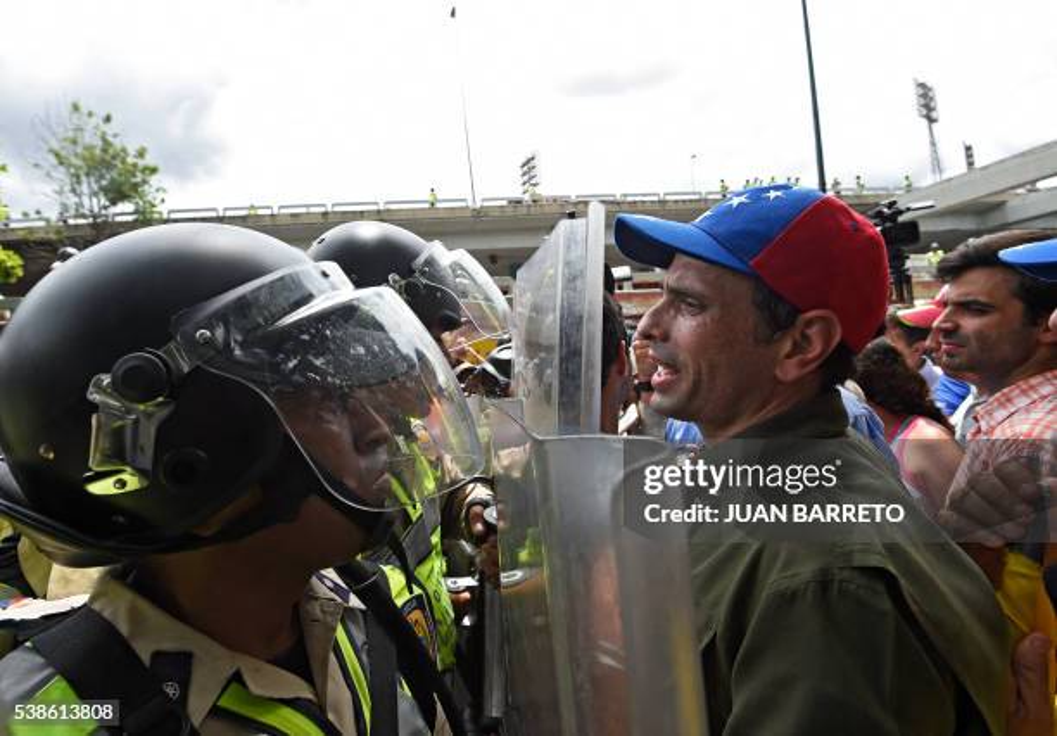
Which sits in front relative to the camera, the tricolor cap located at (779,251) or the riot police officer located at (453,329)?

tricolor cap

Work out how far the black riot helmet located at (391,268) is from the riot police officer located at (453,329). Use m. Leave out the unit.

0.14

how long is the tricolor cap located at (779,251)
Use m. Leave out the unit.

0.23

What depth would a depth sensor at the camera report for the black riot helmet located at (391,268) (m)? Leave out the unit.

1.71

